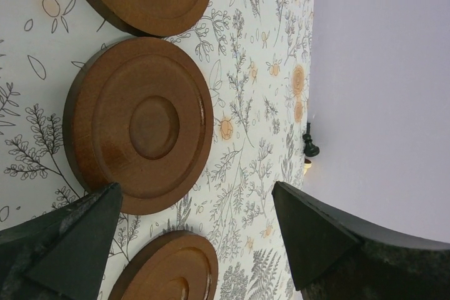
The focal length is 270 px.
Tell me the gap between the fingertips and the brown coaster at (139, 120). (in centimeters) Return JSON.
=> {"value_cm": 5.4}
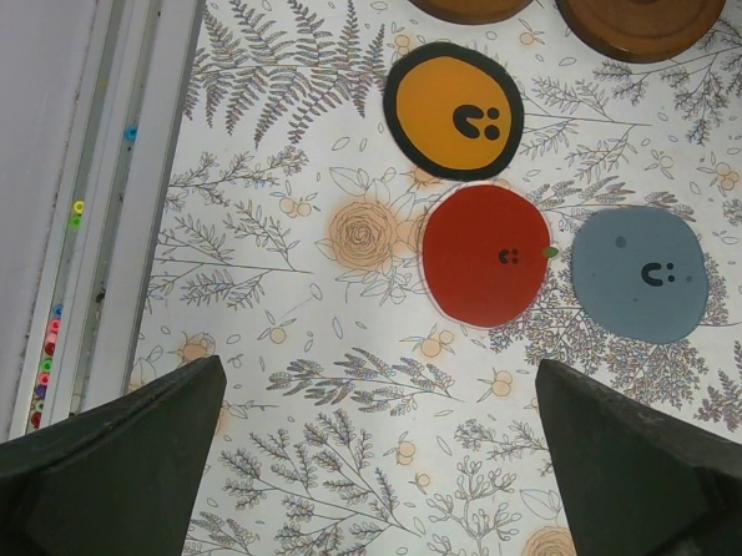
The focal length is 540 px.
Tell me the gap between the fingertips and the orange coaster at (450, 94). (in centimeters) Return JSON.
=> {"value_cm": 23.6}
